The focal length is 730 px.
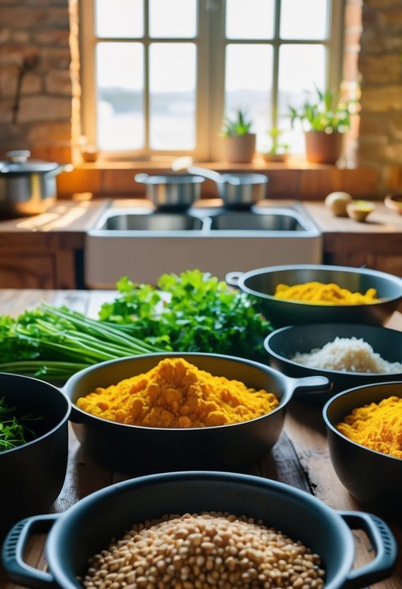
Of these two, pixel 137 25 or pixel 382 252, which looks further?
pixel 137 25

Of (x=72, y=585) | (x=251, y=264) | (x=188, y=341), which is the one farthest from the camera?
(x=251, y=264)

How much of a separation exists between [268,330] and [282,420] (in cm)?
38

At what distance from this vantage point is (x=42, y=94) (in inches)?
133

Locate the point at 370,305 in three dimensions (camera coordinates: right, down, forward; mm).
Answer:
(352, 22, 1538)

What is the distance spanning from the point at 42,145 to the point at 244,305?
7.34 feet

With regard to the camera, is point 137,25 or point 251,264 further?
point 137,25

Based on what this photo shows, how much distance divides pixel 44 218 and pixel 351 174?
1492mm

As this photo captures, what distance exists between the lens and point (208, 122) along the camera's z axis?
371cm

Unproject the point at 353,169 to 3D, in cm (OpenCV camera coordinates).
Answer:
(74, -60, 352)

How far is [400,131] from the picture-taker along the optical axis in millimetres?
3470

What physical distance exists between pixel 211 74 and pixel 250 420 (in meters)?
2.86

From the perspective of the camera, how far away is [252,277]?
1730 millimetres

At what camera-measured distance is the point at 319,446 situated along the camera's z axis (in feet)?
4.04

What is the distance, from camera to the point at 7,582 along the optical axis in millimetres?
916

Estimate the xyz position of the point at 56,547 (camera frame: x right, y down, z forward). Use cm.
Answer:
(-15, 26, 80)

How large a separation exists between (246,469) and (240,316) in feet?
1.29

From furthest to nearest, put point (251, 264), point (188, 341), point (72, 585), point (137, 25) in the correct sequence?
point (137, 25) → point (251, 264) → point (188, 341) → point (72, 585)

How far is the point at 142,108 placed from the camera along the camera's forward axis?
367 centimetres

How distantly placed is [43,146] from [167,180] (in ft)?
2.14

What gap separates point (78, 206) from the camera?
3.31 m

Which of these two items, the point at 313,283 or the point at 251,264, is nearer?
the point at 313,283

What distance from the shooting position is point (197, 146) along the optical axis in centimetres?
374
